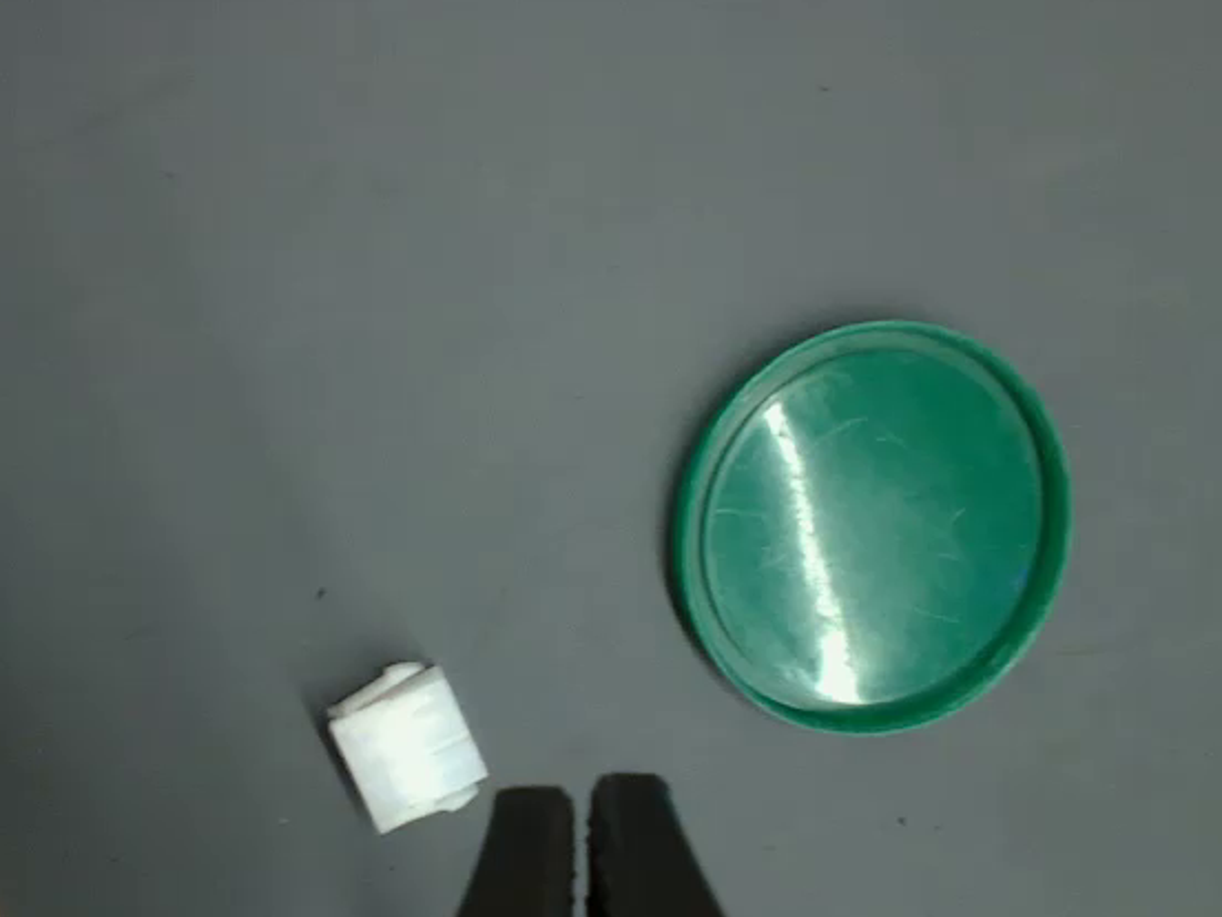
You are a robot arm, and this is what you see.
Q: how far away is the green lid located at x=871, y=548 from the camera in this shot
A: Roughly 281 mm
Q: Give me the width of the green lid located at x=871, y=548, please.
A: Roughly 85 mm
